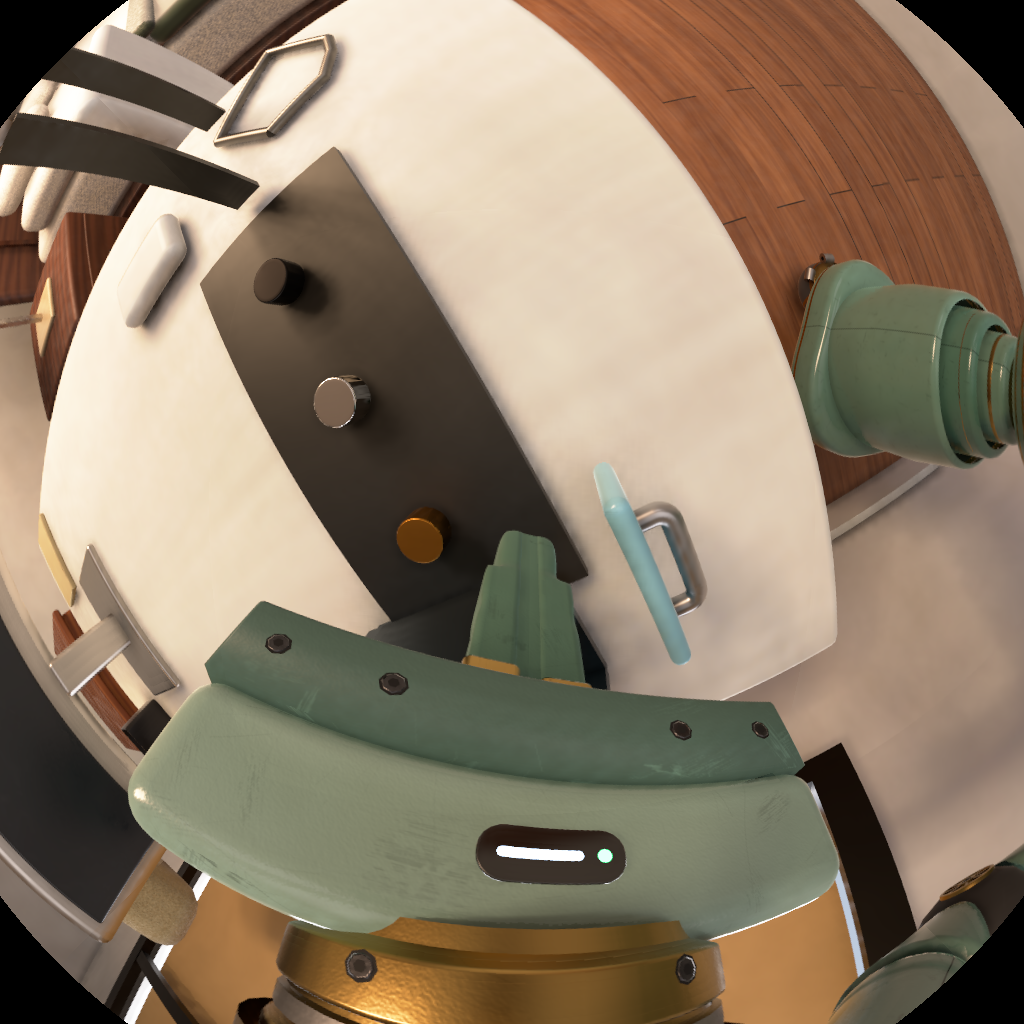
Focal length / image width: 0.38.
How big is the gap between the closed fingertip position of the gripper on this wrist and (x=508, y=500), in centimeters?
6.8

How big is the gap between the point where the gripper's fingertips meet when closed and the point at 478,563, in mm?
85

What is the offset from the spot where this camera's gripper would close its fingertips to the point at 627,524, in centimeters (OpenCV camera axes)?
(3.6, -1.3, -2.1)

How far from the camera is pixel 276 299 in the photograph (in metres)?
0.169

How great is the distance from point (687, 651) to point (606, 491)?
8.0cm

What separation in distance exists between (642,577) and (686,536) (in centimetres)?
2.8

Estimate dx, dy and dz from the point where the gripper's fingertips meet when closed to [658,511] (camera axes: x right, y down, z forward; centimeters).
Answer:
(5.3, -1.7, -0.8)

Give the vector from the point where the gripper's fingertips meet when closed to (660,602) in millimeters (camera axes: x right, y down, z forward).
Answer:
(53, 18, -12)

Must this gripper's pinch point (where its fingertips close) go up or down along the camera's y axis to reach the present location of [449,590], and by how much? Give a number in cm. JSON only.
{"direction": "down", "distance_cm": 3.3}

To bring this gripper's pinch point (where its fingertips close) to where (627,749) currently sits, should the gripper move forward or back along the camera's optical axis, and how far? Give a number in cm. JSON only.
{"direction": "back", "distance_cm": 10.0}

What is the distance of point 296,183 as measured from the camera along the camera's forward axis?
155 mm

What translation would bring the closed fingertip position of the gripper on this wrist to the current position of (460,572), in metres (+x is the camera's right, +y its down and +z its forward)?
(-0.036, 0.020, 0.084)

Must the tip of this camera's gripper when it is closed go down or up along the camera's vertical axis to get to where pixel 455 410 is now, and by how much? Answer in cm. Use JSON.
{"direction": "up", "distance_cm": 7.2}

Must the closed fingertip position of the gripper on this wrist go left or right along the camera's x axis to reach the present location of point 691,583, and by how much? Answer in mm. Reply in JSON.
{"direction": "right", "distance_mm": 73}

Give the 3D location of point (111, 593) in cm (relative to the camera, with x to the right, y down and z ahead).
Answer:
(-58.9, 12.0, 33.8)

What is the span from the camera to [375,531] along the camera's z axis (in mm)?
234

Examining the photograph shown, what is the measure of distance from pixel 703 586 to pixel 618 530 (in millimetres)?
57

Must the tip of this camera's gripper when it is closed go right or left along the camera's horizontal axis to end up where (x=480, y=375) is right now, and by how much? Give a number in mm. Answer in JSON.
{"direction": "left", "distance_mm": 21}

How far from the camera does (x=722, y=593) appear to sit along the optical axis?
0.228 metres

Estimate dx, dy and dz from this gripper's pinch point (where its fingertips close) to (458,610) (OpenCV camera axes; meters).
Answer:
(-0.036, 0.041, 0.070)
